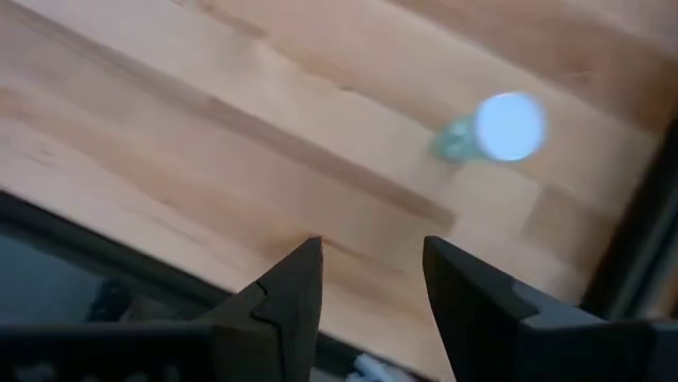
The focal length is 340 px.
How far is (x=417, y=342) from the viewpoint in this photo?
201 millimetres

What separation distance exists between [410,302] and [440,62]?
13.8 cm

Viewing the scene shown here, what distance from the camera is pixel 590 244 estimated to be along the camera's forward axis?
202 millimetres

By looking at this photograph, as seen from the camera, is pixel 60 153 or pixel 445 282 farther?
pixel 60 153

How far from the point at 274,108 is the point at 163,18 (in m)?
0.076

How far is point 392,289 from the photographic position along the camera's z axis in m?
0.198

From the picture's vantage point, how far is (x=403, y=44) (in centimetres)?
18.9

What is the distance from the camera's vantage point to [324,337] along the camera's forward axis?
0.650ft

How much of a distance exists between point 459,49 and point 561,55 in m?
0.060

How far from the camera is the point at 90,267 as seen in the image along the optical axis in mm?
190

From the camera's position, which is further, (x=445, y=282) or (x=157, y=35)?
(x=157, y=35)

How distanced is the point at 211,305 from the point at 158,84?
0.409 ft

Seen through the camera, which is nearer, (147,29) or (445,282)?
(445,282)

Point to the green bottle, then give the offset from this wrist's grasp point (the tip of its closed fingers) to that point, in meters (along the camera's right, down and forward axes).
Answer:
(497, 131), offset (0.047, -0.041, 0.021)

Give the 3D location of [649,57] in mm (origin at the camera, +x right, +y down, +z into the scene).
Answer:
(175, -77, 195)

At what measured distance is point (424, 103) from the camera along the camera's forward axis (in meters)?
0.191

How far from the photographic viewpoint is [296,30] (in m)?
0.185

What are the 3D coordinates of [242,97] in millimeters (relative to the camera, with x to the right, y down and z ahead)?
(-57, -51, 186)
